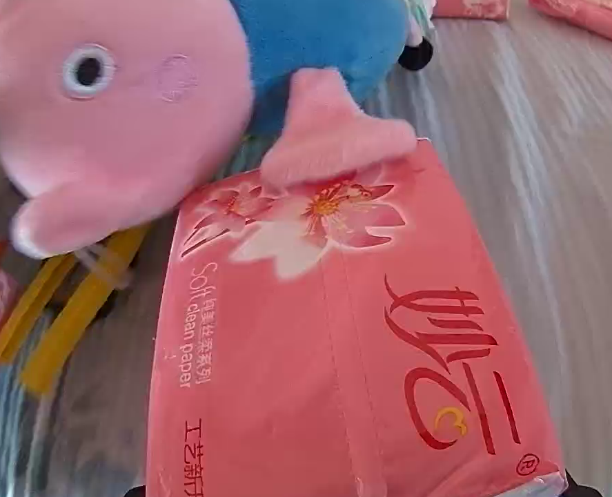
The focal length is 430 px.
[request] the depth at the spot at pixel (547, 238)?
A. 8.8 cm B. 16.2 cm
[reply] B
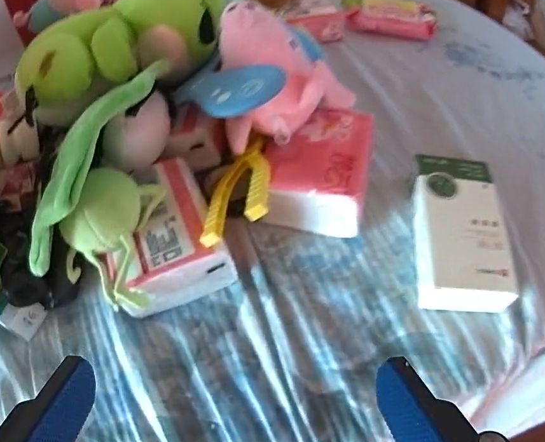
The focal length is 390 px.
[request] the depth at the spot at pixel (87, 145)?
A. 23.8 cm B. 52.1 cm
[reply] A
